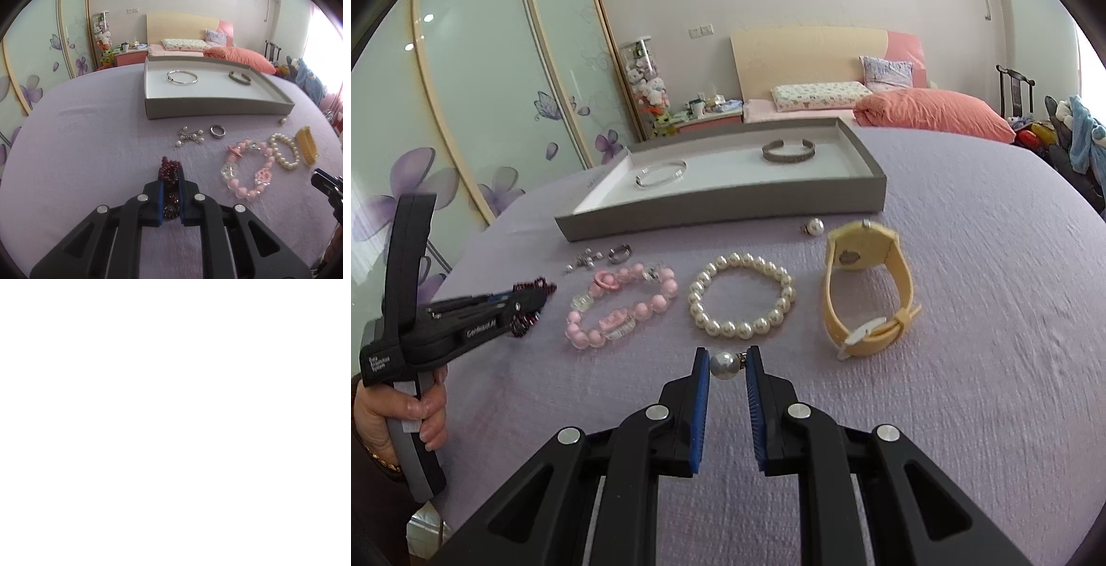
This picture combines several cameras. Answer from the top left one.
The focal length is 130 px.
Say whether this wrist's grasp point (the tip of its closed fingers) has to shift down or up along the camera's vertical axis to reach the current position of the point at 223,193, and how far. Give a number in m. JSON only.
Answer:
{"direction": "down", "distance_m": 0.020}

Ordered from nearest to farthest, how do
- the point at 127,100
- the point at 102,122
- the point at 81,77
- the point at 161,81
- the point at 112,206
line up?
the point at 112,206 < the point at 102,122 < the point at 127,100 < the point at 161,81 < the point at 81,77

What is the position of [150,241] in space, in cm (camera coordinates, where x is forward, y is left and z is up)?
(9.0, 1.7, -9.0)

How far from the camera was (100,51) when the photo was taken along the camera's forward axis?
1430 millimetres

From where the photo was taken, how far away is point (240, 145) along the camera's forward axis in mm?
148

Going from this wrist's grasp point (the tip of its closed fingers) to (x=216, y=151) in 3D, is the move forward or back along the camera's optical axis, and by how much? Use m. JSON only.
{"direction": "forward", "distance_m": 0.022}

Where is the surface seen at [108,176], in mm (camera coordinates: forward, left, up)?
(128, 68, -39)

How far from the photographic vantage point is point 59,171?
0.405ft

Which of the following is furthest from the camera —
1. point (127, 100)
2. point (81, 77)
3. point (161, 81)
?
point (81, 77)

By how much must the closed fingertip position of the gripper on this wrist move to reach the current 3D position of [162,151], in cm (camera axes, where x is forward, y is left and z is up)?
(2.0, 1.0, 2.2)

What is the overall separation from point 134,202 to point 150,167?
0.07 meters

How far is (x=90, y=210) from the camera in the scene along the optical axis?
0.10m

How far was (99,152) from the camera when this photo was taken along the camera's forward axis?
145mm

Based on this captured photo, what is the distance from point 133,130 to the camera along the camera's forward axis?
0.17m

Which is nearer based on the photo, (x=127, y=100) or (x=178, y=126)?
(x=178, y=126)

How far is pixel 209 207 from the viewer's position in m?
0.07

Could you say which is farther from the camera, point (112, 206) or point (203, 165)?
point (203, 165)

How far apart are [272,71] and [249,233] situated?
5.219 feet

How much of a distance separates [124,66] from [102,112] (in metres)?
0.22

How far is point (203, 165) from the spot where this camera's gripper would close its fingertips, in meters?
0.04

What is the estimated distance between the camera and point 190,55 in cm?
134.3

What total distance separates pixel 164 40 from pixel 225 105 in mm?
1915

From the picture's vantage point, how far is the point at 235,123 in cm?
18.4

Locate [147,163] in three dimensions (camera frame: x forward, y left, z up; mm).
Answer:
(140, 25, -25)

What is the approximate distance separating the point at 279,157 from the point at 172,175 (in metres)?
0.16

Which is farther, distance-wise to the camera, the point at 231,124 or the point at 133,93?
the point at 133,93

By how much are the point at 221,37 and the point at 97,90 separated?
224.3 centimetres
